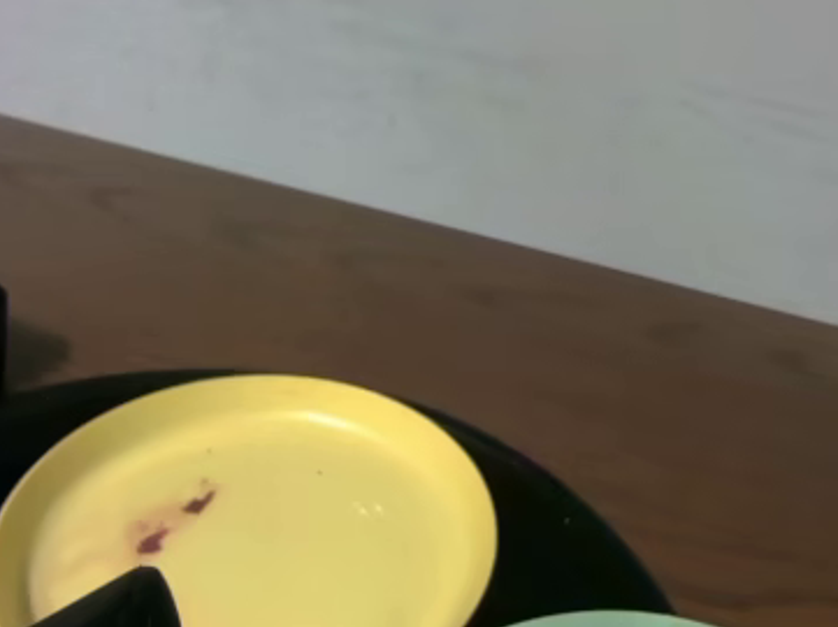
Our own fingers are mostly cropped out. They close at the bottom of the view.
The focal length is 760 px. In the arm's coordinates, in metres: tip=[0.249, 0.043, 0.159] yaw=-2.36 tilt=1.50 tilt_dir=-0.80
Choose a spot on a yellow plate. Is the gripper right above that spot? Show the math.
Yellow plate: at (277, 484)
Spot straight below the gripper: below the image
Error right in the image ~ -0.087 m
Error up in the image ~ 0.199 m
Image right, in the arm's axes = (cos(yaw), sin(yaw)) = (cos(-2.36), sin(-2.36)) = (-0.710, -0.704)
Image up, in the arm's axes = (-sin(yaw), cos(yaw)) = (0.704, -0.710)
Move = error right * image right + error up * image up = -0.087 * (-0.710, -0.704) + 0.199 * (0.704, -0.710) = (0.202, -0.080) m
Goal = tip + move = (0.249, 0.043) + (0.202, -0.080) = (0.451, -0.037) m
Distance to move = sqrt(0.202**2 + (-0.080)**2) = 0.217 m
Lined up (within 0.02 m)? 0.217 >= 0.02, so no
